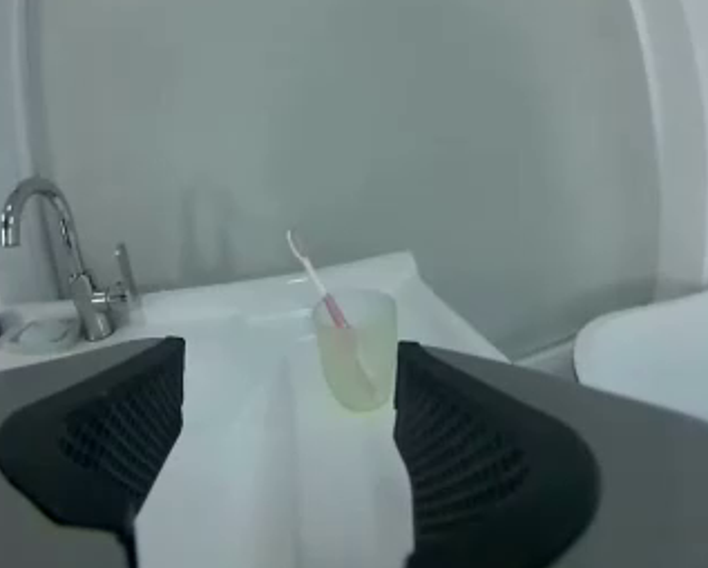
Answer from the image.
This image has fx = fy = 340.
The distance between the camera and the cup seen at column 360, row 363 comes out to 32 cm.
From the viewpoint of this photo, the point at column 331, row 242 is 67 cm away.
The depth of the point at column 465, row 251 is 73 cm.
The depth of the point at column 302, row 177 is 62 cm.
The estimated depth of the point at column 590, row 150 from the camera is 71 cm.
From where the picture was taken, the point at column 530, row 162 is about 69 cm away.
